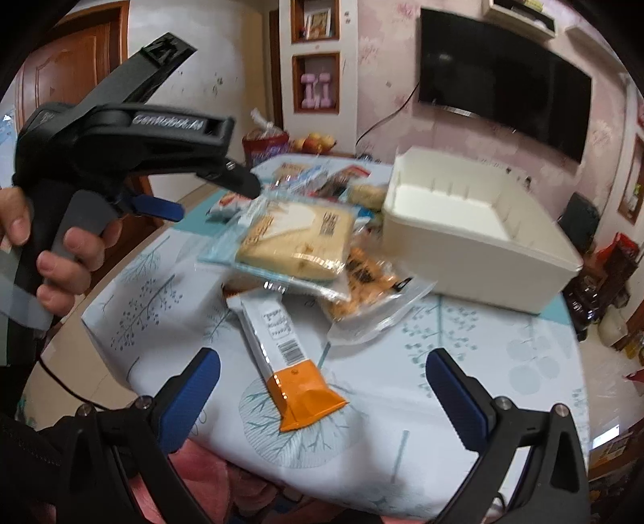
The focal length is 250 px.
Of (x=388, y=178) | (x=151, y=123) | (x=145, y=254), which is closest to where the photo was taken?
(x=151, y=123)

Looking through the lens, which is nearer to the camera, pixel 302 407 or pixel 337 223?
pixel 302 407

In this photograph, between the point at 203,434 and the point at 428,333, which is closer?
the point at 203,434

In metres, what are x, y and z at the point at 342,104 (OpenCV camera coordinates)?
(0.111, -0.976, 1.138)

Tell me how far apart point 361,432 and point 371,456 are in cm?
2.1

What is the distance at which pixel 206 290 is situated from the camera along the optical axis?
0.269m

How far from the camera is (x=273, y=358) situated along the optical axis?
0.179 meters

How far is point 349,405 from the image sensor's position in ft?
0.570

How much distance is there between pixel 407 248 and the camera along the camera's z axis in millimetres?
221

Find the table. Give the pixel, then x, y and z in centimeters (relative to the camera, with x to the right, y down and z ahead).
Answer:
(386,383), at (5.3, 8.7, 18.7)

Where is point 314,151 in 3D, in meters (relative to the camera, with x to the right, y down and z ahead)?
(-0.042, -0.655, 1.164)

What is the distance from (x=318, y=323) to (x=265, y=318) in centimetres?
5.7

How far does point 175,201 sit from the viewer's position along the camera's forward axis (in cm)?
185.5

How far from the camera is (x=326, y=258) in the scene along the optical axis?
21.0 cm

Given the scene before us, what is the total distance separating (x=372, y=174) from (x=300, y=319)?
42.6cm

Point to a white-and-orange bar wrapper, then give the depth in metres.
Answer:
(286, 354), 0.183 metres

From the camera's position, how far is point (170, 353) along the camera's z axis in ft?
0.674

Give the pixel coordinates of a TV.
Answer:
(503, 80)

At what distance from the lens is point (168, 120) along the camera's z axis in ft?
0.287

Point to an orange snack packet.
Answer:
(361, 282)

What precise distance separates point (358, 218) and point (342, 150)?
122.7 centimetres
